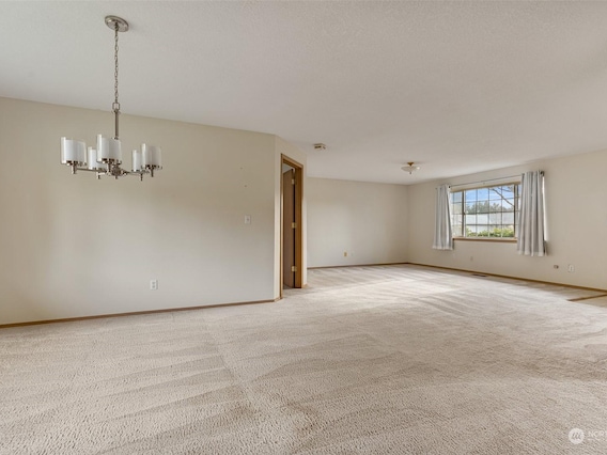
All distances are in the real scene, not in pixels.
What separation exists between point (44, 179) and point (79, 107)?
0.89m

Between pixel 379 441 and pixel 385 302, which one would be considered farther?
pixel 385 302

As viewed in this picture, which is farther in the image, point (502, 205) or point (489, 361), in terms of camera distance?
point (502, 205)

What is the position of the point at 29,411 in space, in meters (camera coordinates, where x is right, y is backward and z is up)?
(-1.56, -1.81, -1.05)

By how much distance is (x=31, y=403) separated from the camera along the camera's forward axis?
1.90 meters

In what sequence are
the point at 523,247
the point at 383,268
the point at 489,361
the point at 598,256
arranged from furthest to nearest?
the point at 383,268 → the point at 523,247 → the point at 598,256 → the point at 489,361

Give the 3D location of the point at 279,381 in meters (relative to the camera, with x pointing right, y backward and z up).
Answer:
(-0.16, -2.16, -1.05)

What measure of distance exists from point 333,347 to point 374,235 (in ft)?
21.5

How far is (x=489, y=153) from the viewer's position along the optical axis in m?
5.48

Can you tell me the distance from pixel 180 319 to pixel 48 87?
2.68 metres

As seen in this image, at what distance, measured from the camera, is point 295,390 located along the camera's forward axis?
2043 millimetres

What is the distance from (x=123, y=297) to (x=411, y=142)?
4.50 m

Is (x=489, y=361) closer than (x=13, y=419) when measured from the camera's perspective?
No

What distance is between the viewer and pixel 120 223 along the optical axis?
3.74m

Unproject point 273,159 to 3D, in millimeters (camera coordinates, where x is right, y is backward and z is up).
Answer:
(-432, -4507, 964)

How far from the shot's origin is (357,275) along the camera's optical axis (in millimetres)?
7097

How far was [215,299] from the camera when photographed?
4.18 meters

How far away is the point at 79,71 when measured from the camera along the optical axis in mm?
2758

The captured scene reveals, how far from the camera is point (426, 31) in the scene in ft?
6.97

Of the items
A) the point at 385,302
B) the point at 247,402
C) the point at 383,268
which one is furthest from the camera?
the point at 383,268

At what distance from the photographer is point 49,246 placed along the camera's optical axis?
137 inches

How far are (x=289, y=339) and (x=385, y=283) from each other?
11.3ft

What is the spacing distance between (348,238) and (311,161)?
9.89ft
